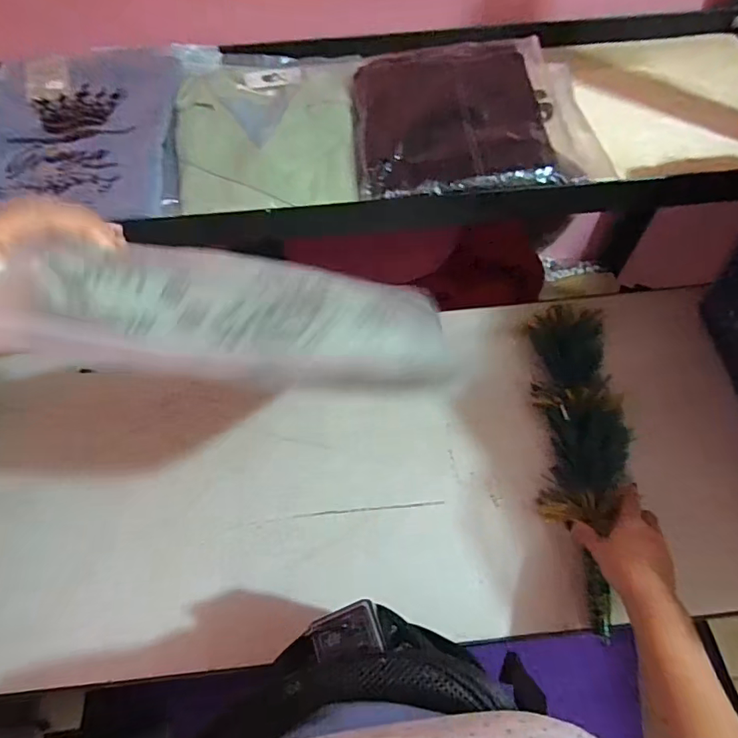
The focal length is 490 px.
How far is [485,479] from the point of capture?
633 mm

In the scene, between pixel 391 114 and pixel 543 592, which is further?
pixel 391 114

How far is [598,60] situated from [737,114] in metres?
0.227

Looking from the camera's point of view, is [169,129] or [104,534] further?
[169,129]

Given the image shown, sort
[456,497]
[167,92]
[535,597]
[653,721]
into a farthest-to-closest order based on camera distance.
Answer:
[167,92]
[456,497]
[535,597]
[653,721]

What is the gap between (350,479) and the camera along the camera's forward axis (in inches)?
24.95

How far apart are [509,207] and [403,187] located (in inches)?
19.80

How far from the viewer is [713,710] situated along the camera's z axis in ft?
1.254

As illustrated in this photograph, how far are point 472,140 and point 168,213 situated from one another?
39.3cm

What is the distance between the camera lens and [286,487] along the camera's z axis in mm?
631

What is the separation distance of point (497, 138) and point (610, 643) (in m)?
0.600

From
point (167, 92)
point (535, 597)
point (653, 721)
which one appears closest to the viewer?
point (653, 721)

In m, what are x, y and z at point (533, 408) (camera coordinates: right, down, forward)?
(0.220, 0.053, 0.651)

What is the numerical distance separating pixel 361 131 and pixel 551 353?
0.391 m

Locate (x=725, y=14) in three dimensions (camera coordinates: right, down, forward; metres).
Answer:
(0.575, -0.572, 0.786)

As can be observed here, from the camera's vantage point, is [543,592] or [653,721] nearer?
[653,721]

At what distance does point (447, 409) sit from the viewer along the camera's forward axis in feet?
2.199

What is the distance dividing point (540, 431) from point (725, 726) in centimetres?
33.1

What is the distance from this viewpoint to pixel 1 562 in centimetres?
56.2

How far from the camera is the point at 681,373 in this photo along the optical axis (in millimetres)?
687

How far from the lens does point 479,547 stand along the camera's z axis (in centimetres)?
59.0

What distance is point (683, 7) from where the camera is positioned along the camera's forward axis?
76.8cm

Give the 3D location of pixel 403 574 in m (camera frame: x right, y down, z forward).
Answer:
(0.041, 0.244, 0.579)
